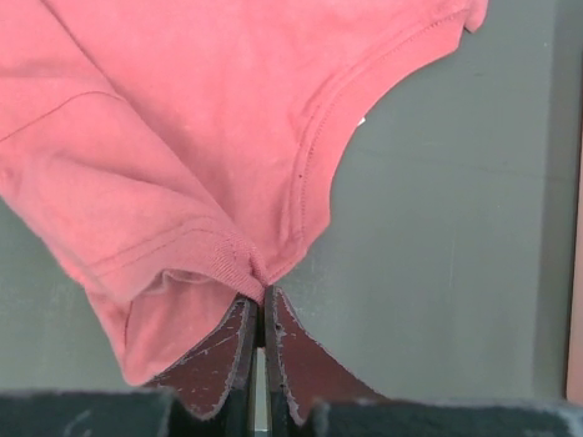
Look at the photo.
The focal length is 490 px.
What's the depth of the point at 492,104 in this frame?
34.9 centimeters.

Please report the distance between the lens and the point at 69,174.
22.3 centimeters.

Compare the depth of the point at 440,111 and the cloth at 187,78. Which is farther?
The point at 440,111.

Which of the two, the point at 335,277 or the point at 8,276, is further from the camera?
The point at 335,277.

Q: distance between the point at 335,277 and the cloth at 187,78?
15.3 centimeters.

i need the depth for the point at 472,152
34.3 centimeters.

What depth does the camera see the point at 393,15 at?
33.0 centimeters.

